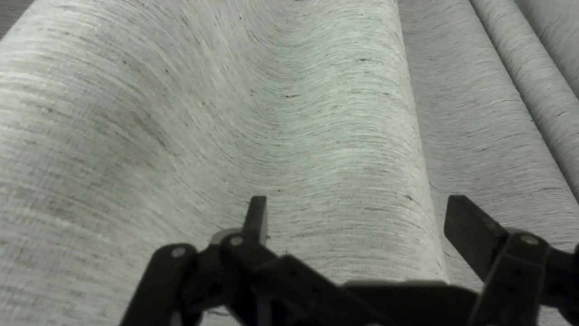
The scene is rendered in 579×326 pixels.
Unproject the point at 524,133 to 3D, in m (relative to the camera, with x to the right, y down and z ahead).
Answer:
(0.237, -0.031, 0.338)

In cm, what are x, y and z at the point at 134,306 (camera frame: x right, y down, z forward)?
(-4.0, 3.7, 8.6)

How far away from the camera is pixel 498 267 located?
0.305ft

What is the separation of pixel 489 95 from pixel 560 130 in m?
0.08

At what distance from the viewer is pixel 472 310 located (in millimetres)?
76

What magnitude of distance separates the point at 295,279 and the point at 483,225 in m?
0.08

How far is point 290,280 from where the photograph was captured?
0.09m

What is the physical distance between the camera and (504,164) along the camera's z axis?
0.33m

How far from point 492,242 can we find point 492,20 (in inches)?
16.66

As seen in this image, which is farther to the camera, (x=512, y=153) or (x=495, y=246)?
(x=512, y=153)

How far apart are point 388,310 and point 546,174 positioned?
1.020 ft

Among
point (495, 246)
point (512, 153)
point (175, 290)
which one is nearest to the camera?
point (175, 290)

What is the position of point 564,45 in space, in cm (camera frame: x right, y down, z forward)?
(30.5, -13.3, 37.1)

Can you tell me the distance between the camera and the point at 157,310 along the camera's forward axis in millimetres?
84

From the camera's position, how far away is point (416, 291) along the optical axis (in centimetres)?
9.3

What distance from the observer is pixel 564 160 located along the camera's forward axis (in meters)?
0.31

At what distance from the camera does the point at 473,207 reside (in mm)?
139

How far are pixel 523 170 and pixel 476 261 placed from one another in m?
0.24

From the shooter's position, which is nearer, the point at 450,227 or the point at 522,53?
the point at 450,227

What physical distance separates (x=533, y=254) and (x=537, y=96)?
323 mm

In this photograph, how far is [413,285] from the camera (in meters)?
0.10

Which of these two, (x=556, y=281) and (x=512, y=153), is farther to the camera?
(x=512, y=153)

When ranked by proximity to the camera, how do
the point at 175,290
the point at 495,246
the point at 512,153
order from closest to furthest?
the point at 175,290, the point at 495,246, the point at 512,153
